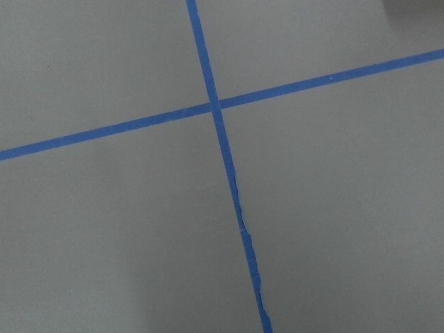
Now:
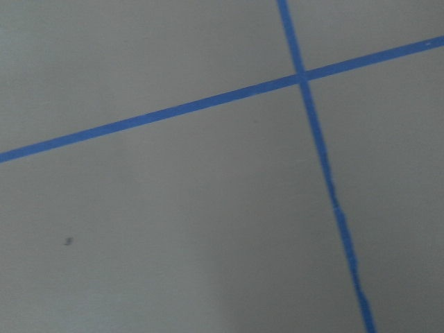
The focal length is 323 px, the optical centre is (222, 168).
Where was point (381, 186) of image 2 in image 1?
[286, 208]
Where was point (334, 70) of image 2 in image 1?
[244, 100]
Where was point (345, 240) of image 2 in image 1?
[253, 259]
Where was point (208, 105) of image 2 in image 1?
[125, 129]
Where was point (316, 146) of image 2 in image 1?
[226, 170]
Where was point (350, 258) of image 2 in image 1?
[258, 276]
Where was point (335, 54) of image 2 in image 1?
[245, 85]
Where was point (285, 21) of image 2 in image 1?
[199, 53]
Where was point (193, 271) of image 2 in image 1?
[107, 290]
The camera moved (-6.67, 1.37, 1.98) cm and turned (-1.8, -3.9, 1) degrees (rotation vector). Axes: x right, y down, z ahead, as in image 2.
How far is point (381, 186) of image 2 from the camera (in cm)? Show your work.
Same point in image 1: (286, 208)
Lens distortion: small
With the camera's turn undone = (286, 208) rotated by (1.8, 3.9, -1) degrees = (310, 197)
Parallax in x = 310 − 381 = -71 px
Pixels from centre = 310 − 222 = 88 px
Depth = (focal length × move right − pixels from centre × move ahead) ÷ parallax = (323 × (-6.67) − 88 × 1.98) ÷ (-71) = (-2154.41 − 174.24) ÷ (-71) = -2328.65 ÷ (-71) = 32.8 cm
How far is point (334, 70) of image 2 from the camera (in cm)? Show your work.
Same point in image 1: (244, 100)
Lens distortion: small
With the camera's turn undone = (244, 100) rotated by (1.8, 3.9, -1) degrees = (265, 88)
Parallax in x = 265 − 334 = -69 px
Pixels from centre = 265 − 222 = 43 px
Depth = (focal length × move right − pixels from centre × move ahead) ÷ parallax = (323 × (-6.67) − 43 × 1.98) ÷ (-69) = (-2154.41 − 85.14) ÷ (-69) = -2239.55 ÷ (-69) = 32.5 cm
